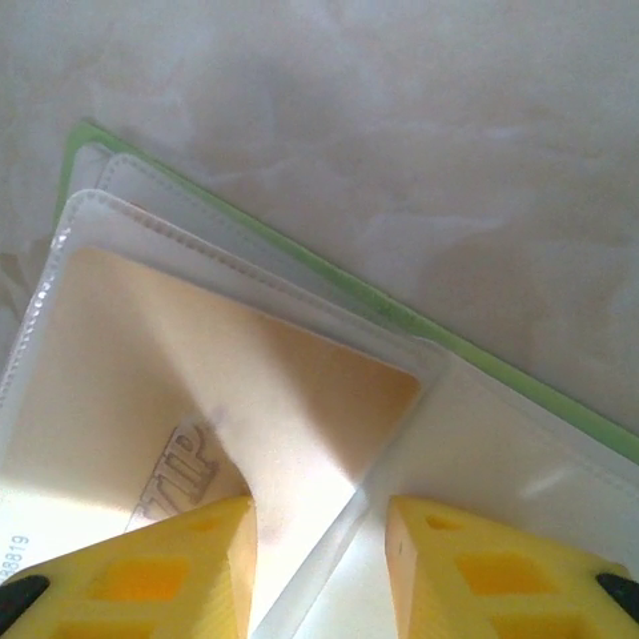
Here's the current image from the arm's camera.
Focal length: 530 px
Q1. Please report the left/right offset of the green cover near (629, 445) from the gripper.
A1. right by 4.2 centimetres

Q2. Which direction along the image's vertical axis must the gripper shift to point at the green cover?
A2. up

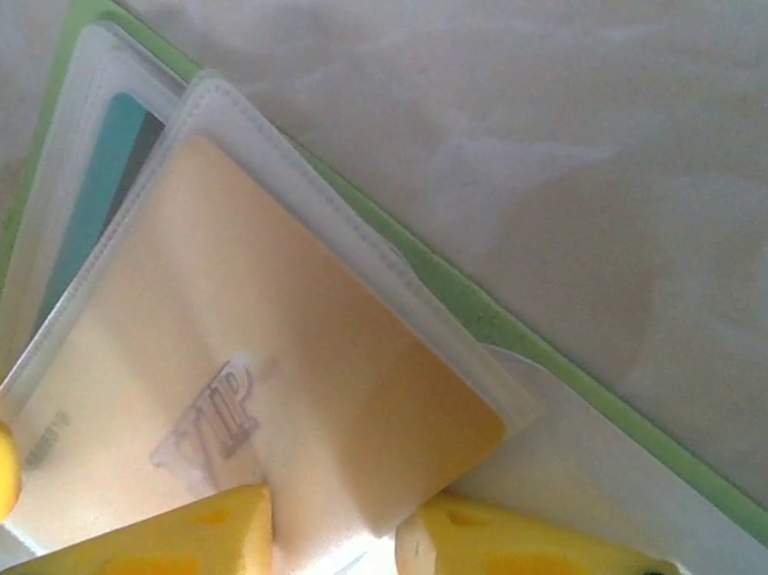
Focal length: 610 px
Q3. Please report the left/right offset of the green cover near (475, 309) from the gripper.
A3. right by 1.6 centimetres

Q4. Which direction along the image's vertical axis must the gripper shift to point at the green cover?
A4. up

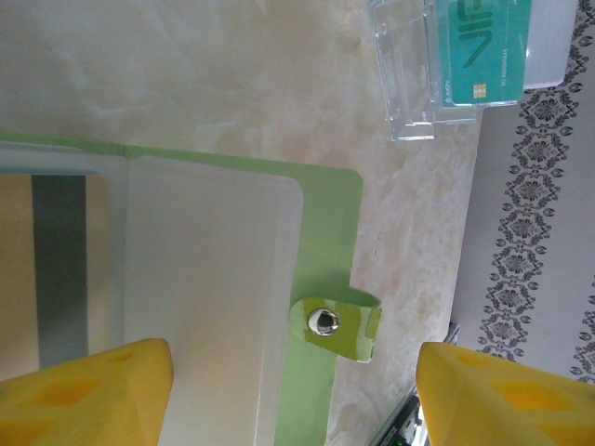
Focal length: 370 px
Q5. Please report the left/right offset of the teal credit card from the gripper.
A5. right by 12.4 centimetres

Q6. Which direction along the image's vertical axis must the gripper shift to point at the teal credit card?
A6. up

